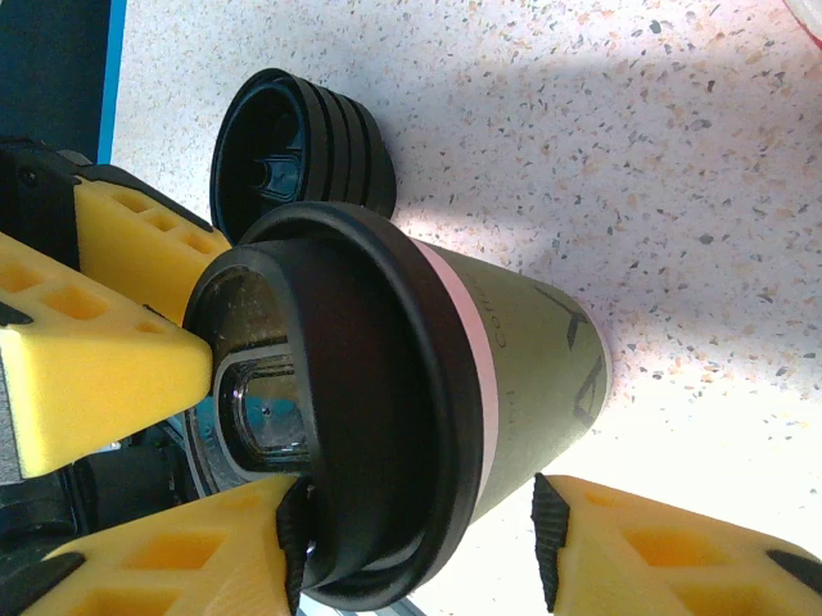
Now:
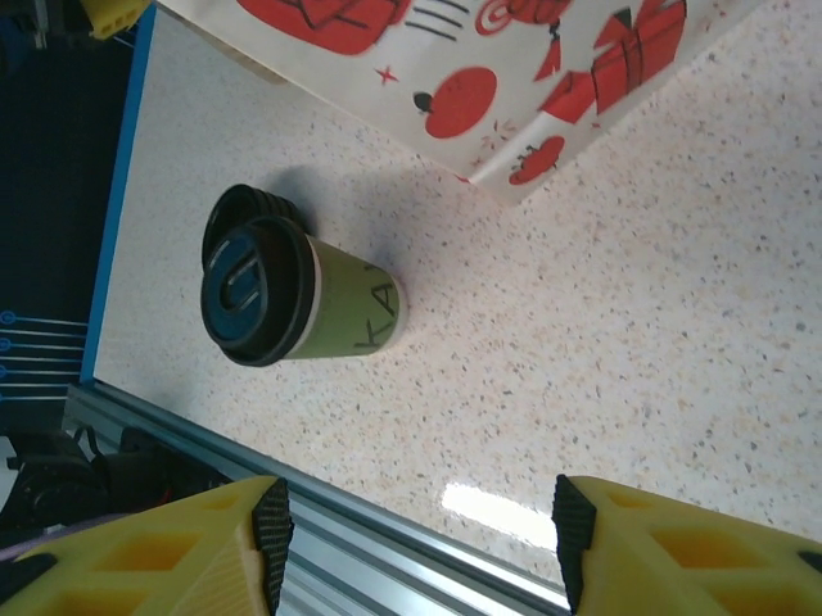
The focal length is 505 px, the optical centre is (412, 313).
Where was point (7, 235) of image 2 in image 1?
out of view
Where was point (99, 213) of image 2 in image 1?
[92, 93]
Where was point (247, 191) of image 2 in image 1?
[287, 86]
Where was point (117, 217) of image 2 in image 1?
[114, 101]
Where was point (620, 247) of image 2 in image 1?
out of view
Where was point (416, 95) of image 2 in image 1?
out of view
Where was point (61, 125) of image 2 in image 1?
out of view
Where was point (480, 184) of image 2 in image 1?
out of view
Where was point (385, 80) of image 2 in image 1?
out of view
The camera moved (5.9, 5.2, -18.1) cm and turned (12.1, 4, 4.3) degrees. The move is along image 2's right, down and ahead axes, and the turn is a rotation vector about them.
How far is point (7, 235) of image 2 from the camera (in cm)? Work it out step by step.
In image 1: out of view, so can't triangulate
Estimated depth ≈ 66.6 cm
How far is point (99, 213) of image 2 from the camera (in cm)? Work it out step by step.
In image 1: (92, 93)
Lens distortion: small
Corrected for the turn = (92, 93) rotated by (-12.1, -4, -4.3) degrees = (51, 228)
Shift in x = 51 − 99 = -48 px
Pixels from centre = 51 − 412 = -361 px
Depth = (focal length × move right − pixels from centre × move ahead) / shift = (505 × 5.9 − (-361) × (-18.1)) / (-48) = (2979.5 − 6534.1) / (-48) = -3554.6 / (-48) = 74.1 cm
